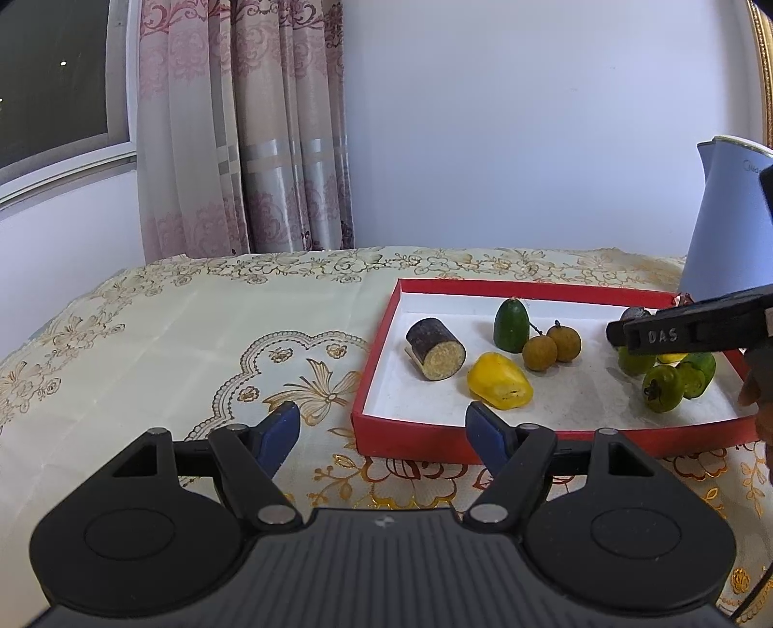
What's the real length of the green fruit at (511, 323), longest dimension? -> Roughly 0.043 metres.
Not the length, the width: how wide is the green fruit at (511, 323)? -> Close to 0.029 metres.
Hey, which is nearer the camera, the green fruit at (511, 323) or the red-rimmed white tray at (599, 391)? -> The red-rimmed white tray sits closer.
